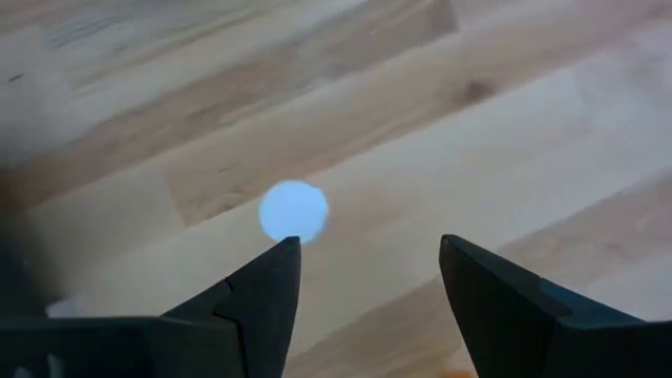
[request] Depth of the surface at column 404, row 229 from the viewer? Give it in inches. Roughly is fine.
[reply] 8 inches.
[request] the surface at column 542, row 191 vs the surface at column 55, row 123, which is further away
[reply] My answer is the surface at column 542, row 191.
[request] The surface at column 125, row 355 is it farther from camera than the surface at column 153, row 39?
[reply] Nope.
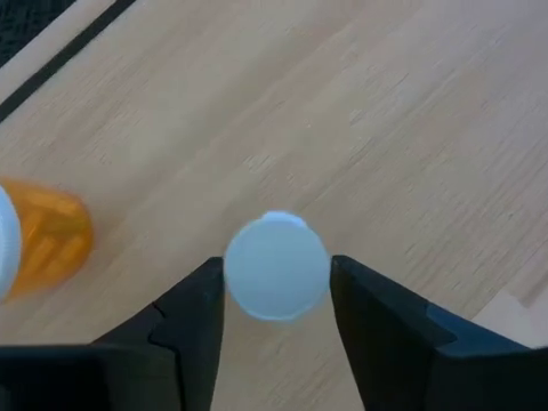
[request] Depth of the surface at column 545, row 62 from the viewer? Give it in inches. Roughly is fine.
[reply] 7 inches.
[request] the surface at column 10, row 309 vs the surface at column 416, row 73, which is further away
[reply] My answer is the surface at column 416, row 73.
[request] The surface at column 29, row 281 is it farther from camera than the surface at column 147, row 192?
[reply] Nope.
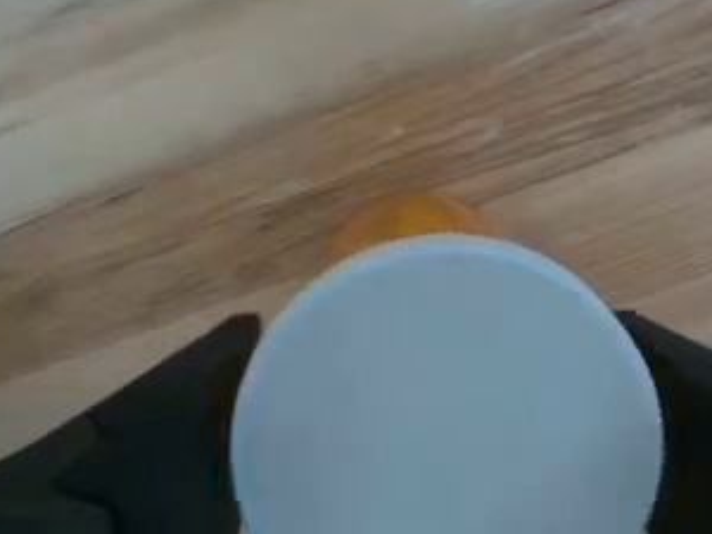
[request] Depth of the surface at column 207, row 191 from the viewer? Give it in inches. Roughly is fine.
[reply] 6 inches.
[request] the surface at column 155, row 240 vs the surface at column 290, row 463, which is further away
[reply] My answer is the surface at column 155, row 240.
[request] The surface at column 243, row 134 is it farther from camera than the surface at column 511, row 445?
[reply] Yep.
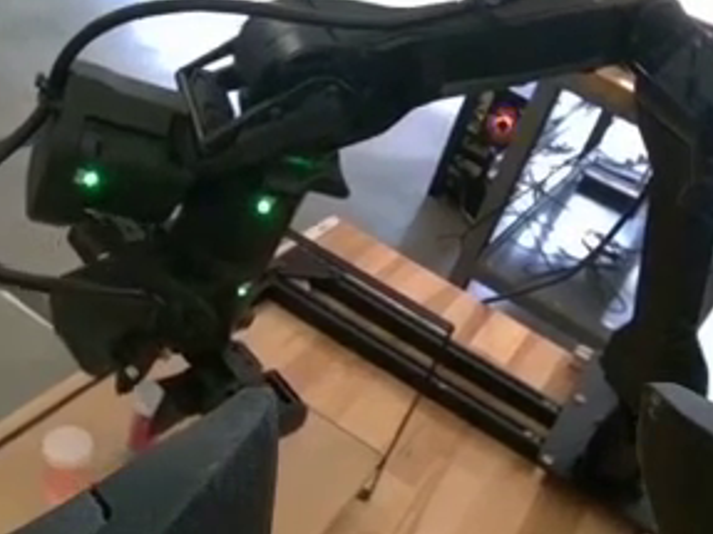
[request] Depth of the surface at column 127, row 43 from the viewer? Give it in inches. Roughly is fine.
[reply] 131 inches.
[request] the surface at column 108, row 428 vs the surface at column 373, row 411, which is further away
[reply] My answer is the surface at column 373, row 411.
[request] The surface at column 614, row 93 is it farther from camera than the surface at column 299, row 63?
[reply] Yep.
